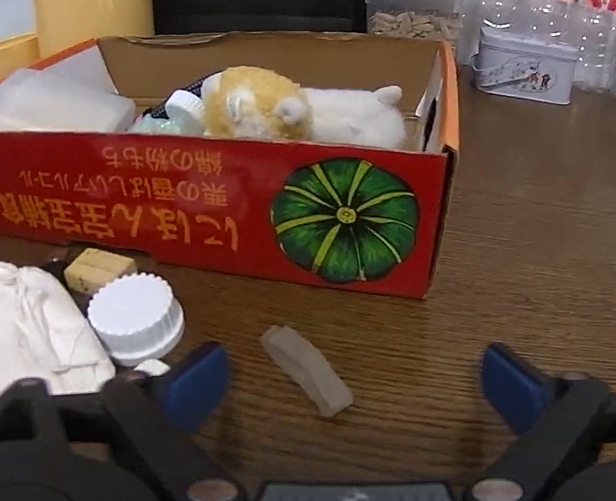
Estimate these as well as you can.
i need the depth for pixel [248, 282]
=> 22.1 cm
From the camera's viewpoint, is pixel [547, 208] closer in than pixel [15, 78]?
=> nope
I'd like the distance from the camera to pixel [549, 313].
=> 19.7 cm
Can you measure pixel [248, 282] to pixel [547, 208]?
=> 18.6 cm
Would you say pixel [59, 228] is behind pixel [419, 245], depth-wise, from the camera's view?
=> yep
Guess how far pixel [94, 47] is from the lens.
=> 40.5 cm
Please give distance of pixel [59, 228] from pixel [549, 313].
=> 24.8 cm
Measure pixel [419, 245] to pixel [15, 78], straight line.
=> 24.5 cm
